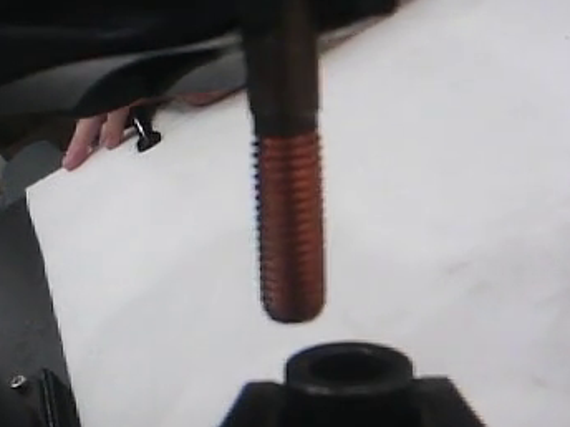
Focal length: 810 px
Q1. The point at (464,118) is how far from the camera?
A1. Estimated at 50.1 cm.

Q2. am i right that the point at (307,235) is further from camera than the point at (398,263)
A2. No

Q3. From where this photo was taken, how far away is the point at (123,32)?
A3. Depth: 12.1 cm.

Q4. Which one's further back, the point at (486,201) or the point at (169,139)?
A4. The more distant is the point at (169,139).

Q5. How much distance separates the camera from the point at (237,124)?
A5. Roughly 62.6 cm from the viewpoint.

Q6. Taking depth into account, what's the distance between the point at (123,32) and the point at (169,139)?
A6. Somewhere around 54.1 cm.

